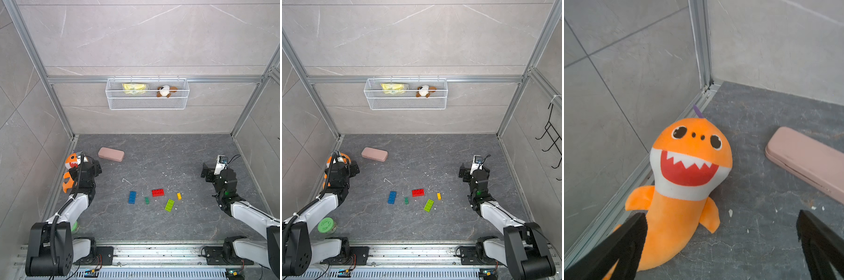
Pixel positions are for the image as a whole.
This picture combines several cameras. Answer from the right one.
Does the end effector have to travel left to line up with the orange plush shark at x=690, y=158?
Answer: yep
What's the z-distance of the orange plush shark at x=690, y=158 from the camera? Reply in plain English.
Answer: It's 200 mm away.
